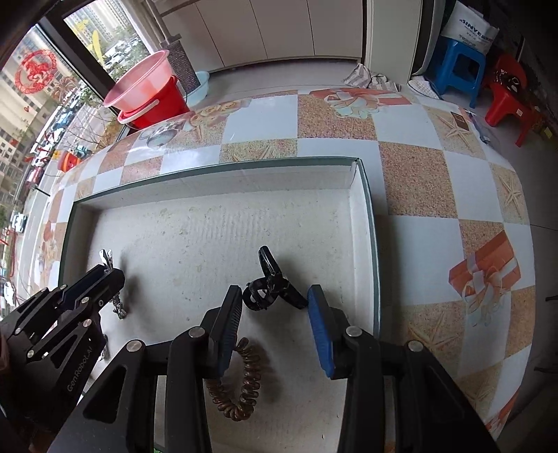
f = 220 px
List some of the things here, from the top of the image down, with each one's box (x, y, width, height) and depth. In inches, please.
pink plastic basin: [104, 50, 69, 62], 22.2 in
red plastic bucket: [118, 75, 71, 54], 30.1 in
white cardboard box: [60, 158, 320, 295], 6.1 in
black hair clip: [243, 246, 65, 65], 4.8 in
brown spiral hair tie: [205, 337, 56, 85], 3.7 in

